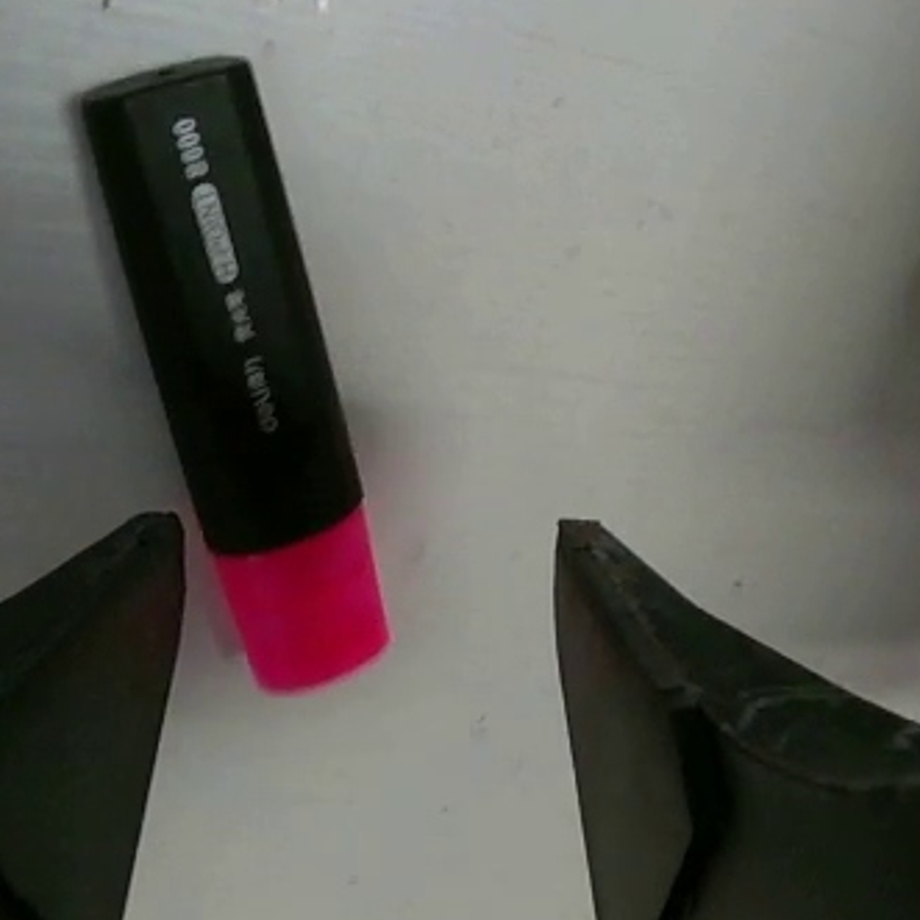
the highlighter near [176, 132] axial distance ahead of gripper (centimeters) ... 3.8
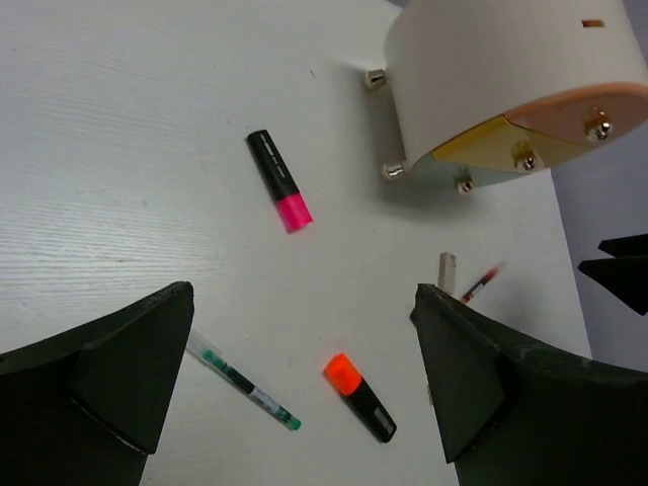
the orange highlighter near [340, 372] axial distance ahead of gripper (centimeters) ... 6.8
